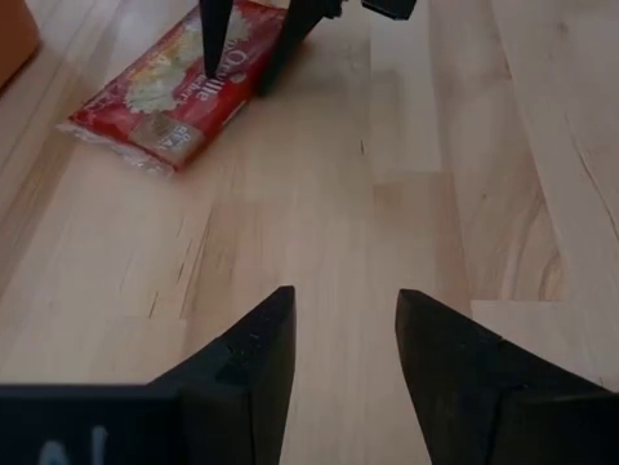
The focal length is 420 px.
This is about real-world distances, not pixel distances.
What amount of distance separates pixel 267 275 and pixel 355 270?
0.046m

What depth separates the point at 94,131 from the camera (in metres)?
0.282

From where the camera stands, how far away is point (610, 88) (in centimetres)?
26.1

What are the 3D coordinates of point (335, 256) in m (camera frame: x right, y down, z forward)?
(0.014, 0.013, 0.221)

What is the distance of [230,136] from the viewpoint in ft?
0.915

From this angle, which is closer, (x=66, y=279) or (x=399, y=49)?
(x=66, y=279)

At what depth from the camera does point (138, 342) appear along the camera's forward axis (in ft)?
0.680

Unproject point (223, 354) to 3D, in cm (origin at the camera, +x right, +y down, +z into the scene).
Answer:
(-1.4, 2.0, 6.8)

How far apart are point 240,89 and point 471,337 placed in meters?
0.250

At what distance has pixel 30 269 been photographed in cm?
23.9

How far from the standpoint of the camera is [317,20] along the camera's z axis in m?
0.259

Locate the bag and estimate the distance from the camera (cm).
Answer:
(177, 96), 28.5 cm

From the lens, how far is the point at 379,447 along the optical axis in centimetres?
17.1

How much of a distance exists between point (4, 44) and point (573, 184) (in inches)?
16.49

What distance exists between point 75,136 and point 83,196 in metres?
0.060

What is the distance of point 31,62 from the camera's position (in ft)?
1.170

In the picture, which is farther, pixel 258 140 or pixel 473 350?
pixel 258 140
